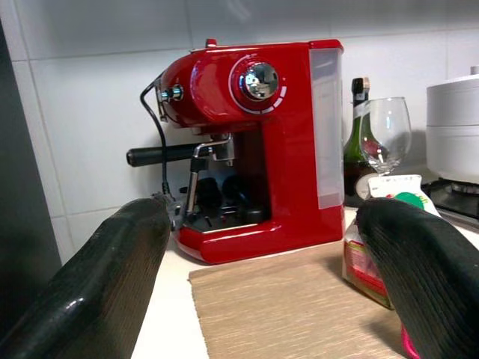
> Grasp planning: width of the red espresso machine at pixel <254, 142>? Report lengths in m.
About 0.313 metres across.
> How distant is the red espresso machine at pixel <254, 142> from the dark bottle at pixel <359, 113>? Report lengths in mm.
260 millimetres or so.
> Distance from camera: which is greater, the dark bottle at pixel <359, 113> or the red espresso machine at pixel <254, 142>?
That's the dark bottle.
